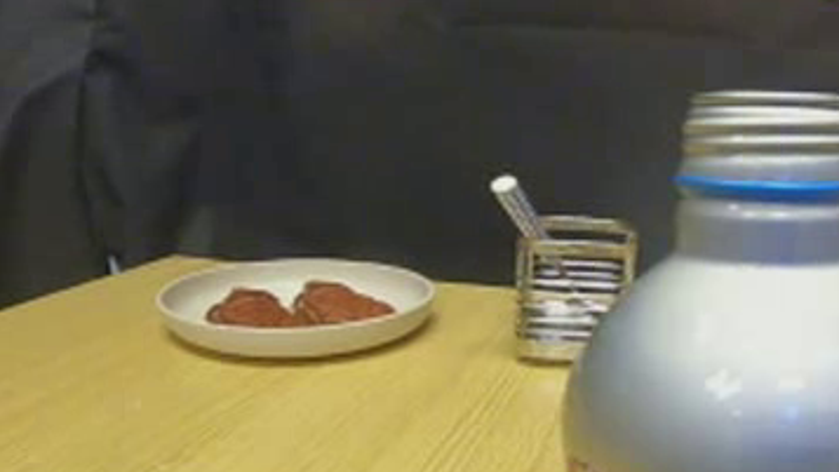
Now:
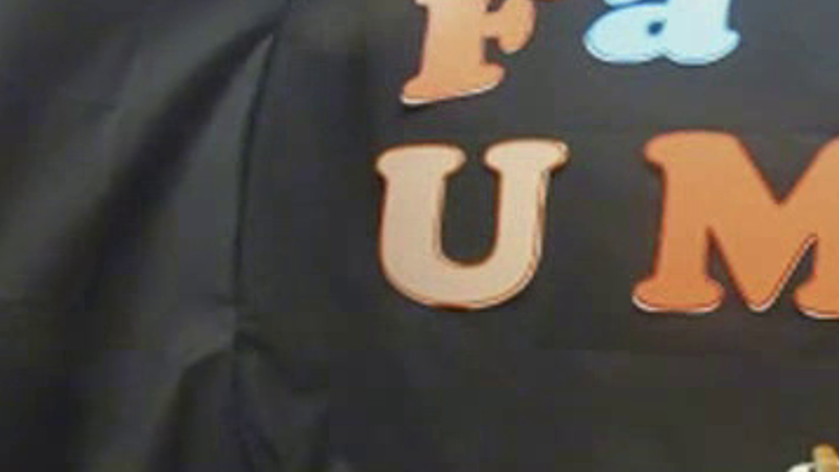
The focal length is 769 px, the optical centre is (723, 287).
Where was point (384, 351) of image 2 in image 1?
[263, 52]
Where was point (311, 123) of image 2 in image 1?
out of view
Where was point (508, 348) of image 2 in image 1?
[418, 30]
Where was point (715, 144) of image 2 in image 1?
out of view
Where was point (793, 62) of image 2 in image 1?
out of view
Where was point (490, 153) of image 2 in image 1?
out of view
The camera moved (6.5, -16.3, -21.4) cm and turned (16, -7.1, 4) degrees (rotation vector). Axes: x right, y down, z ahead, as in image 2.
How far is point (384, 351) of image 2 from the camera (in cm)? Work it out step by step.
Match in image 1: (263, 52)
Lens distortion: too large to triangulate
Depth by eye ≈ 109.2 cm
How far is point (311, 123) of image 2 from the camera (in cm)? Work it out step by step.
Match in image 1: out of view, so can't triangulate
Depth by eye ≈ 115.3 cm
